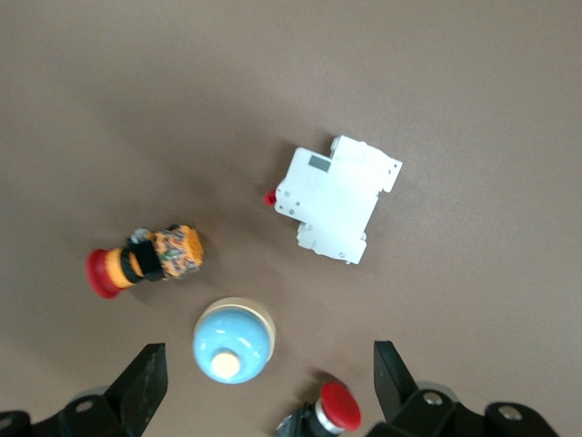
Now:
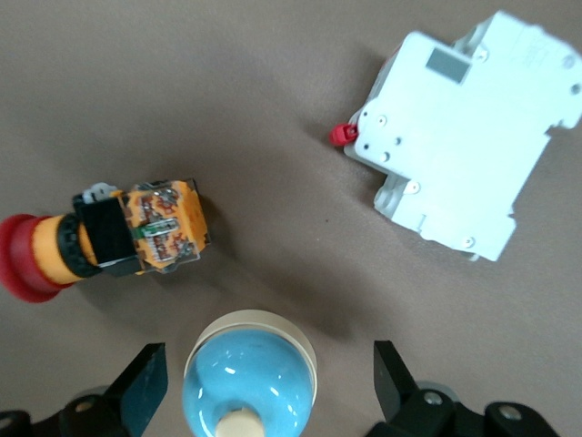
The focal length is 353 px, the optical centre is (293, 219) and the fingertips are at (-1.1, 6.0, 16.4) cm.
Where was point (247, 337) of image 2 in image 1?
[230, 313]
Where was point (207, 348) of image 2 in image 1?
[207, 319]
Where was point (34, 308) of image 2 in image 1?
[106, 301]
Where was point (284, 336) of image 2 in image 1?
[251, 311]
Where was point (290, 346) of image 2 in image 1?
[255, 318]
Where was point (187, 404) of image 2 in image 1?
[196, 350]
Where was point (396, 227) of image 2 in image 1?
[301, 248]
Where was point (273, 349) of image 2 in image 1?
[245, 319]
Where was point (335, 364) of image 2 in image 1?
[285, 328]
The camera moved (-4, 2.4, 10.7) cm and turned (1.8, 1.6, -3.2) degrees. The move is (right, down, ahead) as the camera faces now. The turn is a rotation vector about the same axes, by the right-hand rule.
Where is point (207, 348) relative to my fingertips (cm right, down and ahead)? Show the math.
In image 1: (207, 319)
Lens distortion: small
Without the rotation = (207, 319) rotated by (-1.8, -1.6, 3.2) degrees = (190, 327)
Disparity in y = 327 - 348 = -21 px
Pixels from centre = 327 - 219 = 108 px
Depth = (focal length * move down - pixels from centre * move ahead) / disparity = (353 * 2.4 - 108 * 10.7) / (-21) = (847.2 - 1155.6) / (-21) = -308.4 / (-21) = 14.7 cm
Right of the camera = (x - centre x) * depth / focal length = (207 - 293) * 14.7 / 353 = -3.6 cm
Down from the camera = (y - centre y) * depth / focal length = (348 - 219) * 14.7 / 353 = 5.4 cm
Offset = (right, down, depth) - fingertips = (-3.6, 5.4, 14.7) - (-1.1, 6.0, 16.4) = (-2.5, -0.6, -1.7) cm
Between the fingers? maybe
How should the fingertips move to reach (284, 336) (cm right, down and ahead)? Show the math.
In image 1: (251, 311)
Lens distortion: small
Without the rotation = (251, 311) rotated by (-1.8, -1.6, 3.2) degrees = (235, 321)
Disparity in x = 235 - 284 = -49 px
Pixels from centre = 235 - 293 = -58 px
Depth = (focal length * move right - pixels from centre * move ahead) / disparity = (353 * (-4) - (-58) * 10.7) / (-49) = (-1412 - (-620.6)) / (-49) = -791.4 / (-49) = 16.2 cm
Right of the camera = (x - centre x) * depth / focal length = (284 - 293) * 16.2 / 353 = -0.4 cm
Down from the camera = (y - centre y) * depth / focal length = (336 - 219) * 16.2 / 353 = 5.4 cm
Offset = (right, down, depth) - fingertips = (-0.4, 5.4, 16.2) - (-1.1, 6.0, 16.4) = (0.7, -0.6, -0.2) cm
Between the fingers? yes
